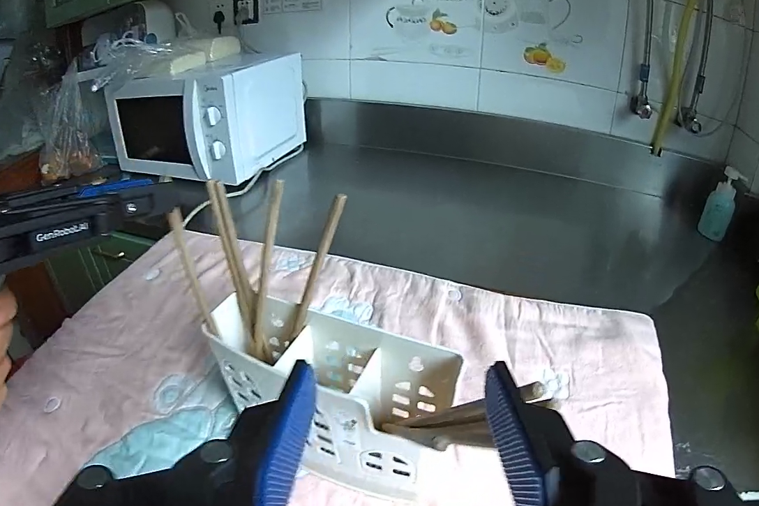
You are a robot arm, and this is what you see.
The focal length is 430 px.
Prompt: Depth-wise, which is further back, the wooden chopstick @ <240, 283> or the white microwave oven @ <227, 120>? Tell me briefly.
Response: Probably the white microwave oven.

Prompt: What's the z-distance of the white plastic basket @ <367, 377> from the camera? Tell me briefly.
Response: Roughly 30.4 cm from the viewpoint.

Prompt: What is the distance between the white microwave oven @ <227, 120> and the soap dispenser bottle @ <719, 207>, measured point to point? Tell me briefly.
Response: Around 103.2 cm.

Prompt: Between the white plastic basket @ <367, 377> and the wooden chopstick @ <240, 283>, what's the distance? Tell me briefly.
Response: Somewhere around 13.0 cm.

